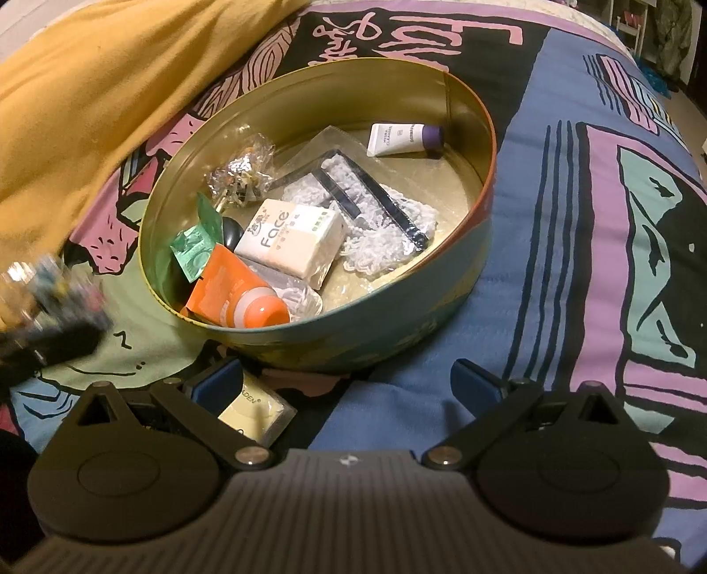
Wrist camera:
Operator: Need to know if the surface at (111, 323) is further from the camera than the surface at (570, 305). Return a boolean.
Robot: true
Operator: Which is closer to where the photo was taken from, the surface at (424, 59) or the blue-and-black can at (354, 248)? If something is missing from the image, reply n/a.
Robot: n/a
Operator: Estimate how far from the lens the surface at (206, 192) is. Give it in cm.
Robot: 30.4
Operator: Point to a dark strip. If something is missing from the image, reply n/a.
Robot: (388, 205)
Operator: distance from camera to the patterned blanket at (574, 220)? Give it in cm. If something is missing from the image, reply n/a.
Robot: 21.2
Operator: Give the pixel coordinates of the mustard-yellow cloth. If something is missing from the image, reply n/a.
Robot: (111, 88)
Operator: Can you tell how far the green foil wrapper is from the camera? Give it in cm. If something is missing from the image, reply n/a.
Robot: 25.2
